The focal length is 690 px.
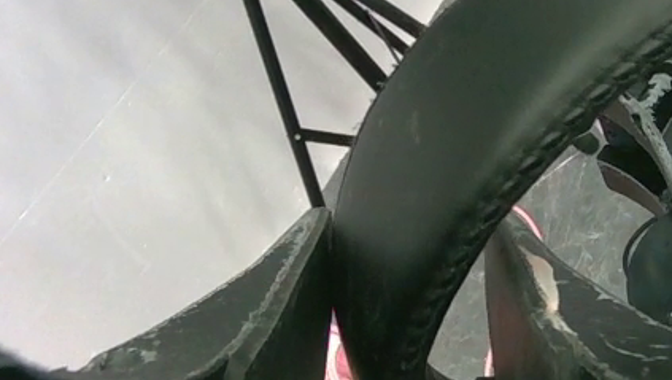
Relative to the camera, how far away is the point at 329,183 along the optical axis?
2.709 feet

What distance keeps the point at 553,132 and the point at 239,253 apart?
72.3 centimetres

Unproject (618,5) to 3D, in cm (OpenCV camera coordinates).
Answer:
(3.5, -2.3, 8.1)

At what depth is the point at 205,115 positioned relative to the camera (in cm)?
75.6

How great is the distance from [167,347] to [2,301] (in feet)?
2.11

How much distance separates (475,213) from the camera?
3.53 inches

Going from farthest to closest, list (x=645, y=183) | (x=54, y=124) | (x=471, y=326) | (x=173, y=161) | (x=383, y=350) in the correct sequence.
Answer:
1. (x=173, y=161)
2. (x=54, y=124)
3. (x=471, y=326)
4. (x=645, y=183)
5. (x=383, y=350)

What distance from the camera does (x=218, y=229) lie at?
2.543 feet

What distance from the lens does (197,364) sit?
2.92 inches

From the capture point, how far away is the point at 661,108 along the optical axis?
219 mm

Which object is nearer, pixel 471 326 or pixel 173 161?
pixel 471 326

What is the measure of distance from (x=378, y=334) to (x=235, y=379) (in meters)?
0.04

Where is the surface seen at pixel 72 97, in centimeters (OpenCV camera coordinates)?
(-24.8, -8.9, 68.0)

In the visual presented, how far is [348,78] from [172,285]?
0.32 meters

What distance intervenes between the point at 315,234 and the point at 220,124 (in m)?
0.66

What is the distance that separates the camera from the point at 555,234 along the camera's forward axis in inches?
21.25

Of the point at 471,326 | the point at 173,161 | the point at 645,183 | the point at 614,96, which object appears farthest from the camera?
the point at 173,161

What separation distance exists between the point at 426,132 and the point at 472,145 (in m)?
0.01

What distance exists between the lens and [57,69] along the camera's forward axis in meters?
0.67

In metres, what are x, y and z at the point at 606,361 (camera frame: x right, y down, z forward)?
(0.028, 0.018, 0.070)

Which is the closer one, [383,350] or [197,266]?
[383,350]

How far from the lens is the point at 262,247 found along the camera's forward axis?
2.649 feet

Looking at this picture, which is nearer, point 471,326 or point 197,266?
point 471,326
